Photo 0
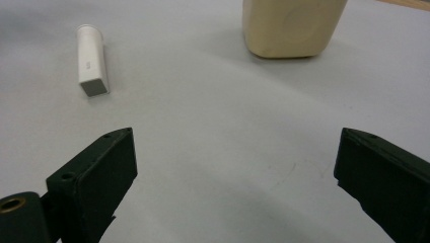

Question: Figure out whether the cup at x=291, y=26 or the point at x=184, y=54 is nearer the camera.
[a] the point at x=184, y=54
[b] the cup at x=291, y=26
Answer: b

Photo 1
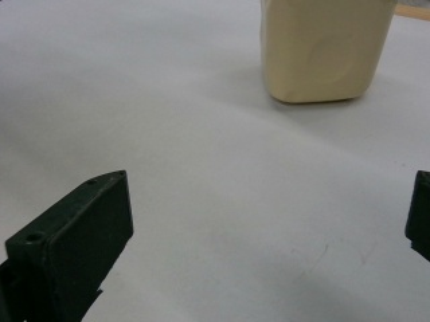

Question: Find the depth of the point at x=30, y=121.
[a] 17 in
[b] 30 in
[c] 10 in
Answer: c

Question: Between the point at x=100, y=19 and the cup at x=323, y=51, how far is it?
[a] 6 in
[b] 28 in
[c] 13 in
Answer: c

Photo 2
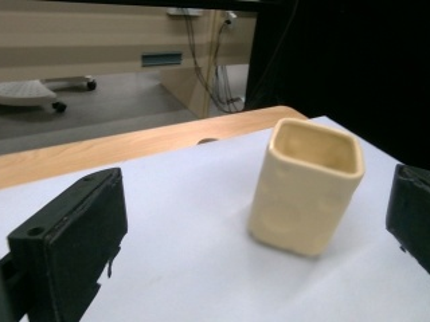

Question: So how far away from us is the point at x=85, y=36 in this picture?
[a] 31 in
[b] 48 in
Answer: b

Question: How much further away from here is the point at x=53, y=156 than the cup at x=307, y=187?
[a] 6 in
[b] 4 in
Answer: a

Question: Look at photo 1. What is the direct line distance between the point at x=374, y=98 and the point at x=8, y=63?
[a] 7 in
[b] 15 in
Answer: b

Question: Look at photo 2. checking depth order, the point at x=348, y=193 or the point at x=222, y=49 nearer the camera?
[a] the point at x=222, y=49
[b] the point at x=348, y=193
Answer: b

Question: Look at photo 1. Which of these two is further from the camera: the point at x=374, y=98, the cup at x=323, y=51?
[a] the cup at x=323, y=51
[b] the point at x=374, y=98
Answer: b

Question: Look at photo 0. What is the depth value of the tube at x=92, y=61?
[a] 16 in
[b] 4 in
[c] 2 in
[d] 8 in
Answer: d

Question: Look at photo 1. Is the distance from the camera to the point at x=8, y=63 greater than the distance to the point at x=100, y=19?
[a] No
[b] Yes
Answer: a

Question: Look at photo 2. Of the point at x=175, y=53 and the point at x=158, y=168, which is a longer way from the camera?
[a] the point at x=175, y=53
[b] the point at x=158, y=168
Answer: a

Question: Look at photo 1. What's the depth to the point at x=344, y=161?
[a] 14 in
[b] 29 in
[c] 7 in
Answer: c

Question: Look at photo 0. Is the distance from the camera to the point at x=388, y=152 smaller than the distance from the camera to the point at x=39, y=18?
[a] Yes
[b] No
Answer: a

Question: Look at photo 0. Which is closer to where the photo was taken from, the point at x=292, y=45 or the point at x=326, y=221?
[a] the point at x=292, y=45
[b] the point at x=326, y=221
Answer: b

